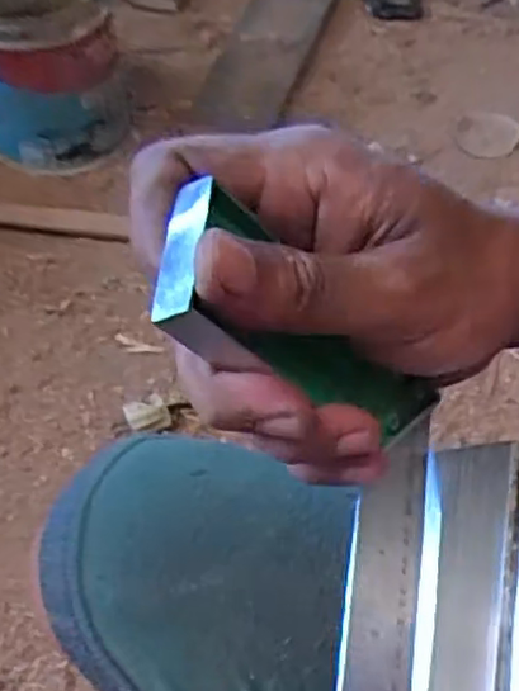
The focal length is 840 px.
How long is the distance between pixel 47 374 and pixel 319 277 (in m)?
0.748

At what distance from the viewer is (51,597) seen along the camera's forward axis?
32.4 cm

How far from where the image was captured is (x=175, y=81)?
1331 mm

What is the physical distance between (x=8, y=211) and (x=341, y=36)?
57.9cm

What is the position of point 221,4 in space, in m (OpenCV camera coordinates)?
(-0.057, -0.535, 1.448)

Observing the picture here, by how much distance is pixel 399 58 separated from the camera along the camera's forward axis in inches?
51.54

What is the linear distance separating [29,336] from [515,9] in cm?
99.4

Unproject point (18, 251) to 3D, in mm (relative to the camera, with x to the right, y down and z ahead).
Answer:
(-282, -105, 1041)

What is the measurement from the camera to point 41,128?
1.117m

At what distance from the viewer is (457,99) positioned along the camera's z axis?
1230 mm

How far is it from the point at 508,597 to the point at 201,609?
0.118 metres

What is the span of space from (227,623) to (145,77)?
1.114 m

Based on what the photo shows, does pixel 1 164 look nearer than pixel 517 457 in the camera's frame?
No

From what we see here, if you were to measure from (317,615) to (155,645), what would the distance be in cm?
6.3

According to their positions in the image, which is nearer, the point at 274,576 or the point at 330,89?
the point at 274,576

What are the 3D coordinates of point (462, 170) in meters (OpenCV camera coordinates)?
(0.274, -0.230, 1.161)

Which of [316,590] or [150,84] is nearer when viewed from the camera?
[316,590]

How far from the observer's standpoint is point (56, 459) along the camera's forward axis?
0.832 m

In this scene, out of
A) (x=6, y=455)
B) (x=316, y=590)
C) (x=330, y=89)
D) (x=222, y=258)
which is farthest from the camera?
(x=330, y=89)

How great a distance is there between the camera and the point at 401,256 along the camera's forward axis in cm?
22.3

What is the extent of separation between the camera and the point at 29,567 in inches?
29.63

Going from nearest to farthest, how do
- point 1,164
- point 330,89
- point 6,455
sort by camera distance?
point 6,455 → point 1,164 → point 330,89

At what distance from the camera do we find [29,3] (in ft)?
3.844
